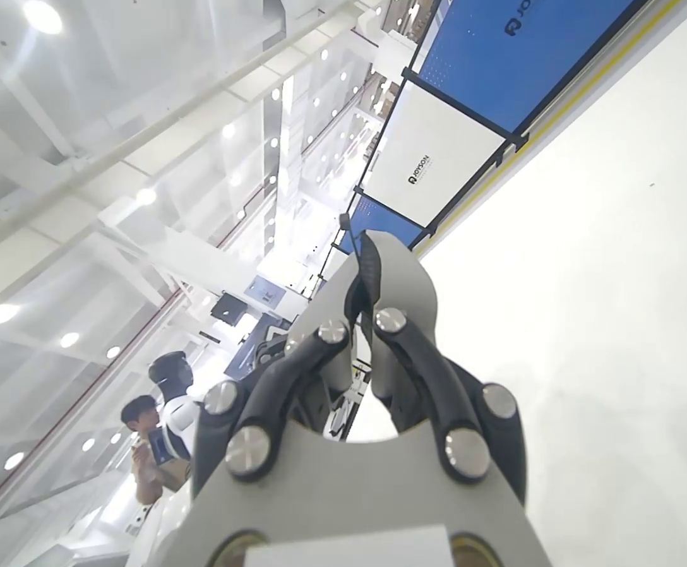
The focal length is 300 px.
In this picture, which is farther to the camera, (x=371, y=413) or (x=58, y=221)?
(x=58, y=221)

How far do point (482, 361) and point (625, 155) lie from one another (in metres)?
0.25

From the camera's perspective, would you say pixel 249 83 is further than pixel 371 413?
Yes

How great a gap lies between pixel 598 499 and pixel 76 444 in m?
9.37

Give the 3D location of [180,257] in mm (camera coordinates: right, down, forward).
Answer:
(-2832, -502, 5315)

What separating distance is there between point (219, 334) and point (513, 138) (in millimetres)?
7049

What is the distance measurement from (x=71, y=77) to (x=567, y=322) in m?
6.37

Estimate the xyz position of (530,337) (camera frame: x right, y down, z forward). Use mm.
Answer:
(179, 50, 259)

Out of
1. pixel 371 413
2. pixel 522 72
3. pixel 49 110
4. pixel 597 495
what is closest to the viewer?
pixel 597 495

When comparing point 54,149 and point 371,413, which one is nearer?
point 371,413

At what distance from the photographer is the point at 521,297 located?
29.6 centimetres

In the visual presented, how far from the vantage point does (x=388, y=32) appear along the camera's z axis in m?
6.67

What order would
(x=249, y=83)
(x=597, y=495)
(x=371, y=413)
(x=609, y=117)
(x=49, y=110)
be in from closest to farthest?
1. (x=597, y=495)
2. (x=609, y=117)
3. (x=371, y=413)
4. (x=49, y=110)
5. (x=249, y=83)

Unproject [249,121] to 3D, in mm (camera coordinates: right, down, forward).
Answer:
(-2026, -3625, 6209)

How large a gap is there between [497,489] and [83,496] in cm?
976.7

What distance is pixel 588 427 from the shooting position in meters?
0.18

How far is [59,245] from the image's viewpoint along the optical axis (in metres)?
4.47

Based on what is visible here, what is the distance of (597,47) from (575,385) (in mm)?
2427

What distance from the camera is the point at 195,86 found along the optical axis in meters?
5.45

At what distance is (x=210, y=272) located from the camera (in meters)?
5.32

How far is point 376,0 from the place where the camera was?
6416 millimetres

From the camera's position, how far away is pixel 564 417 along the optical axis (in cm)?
19.4

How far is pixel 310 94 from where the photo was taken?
7023 millimetres
